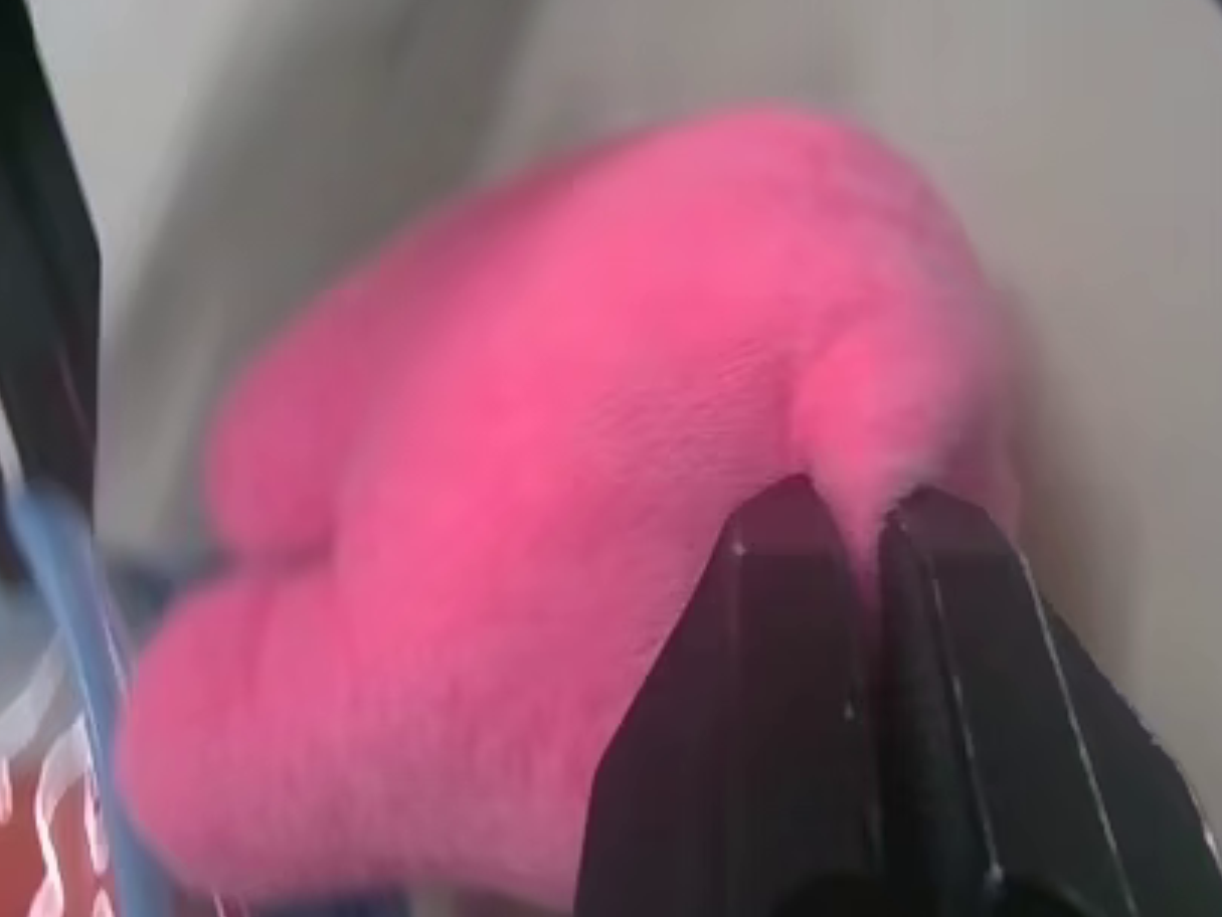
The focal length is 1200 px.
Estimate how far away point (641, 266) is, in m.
0.104
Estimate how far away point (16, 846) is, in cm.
13.8
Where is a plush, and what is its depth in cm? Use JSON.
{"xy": [475, 478], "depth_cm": 10.1}
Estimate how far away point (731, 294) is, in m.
0.099
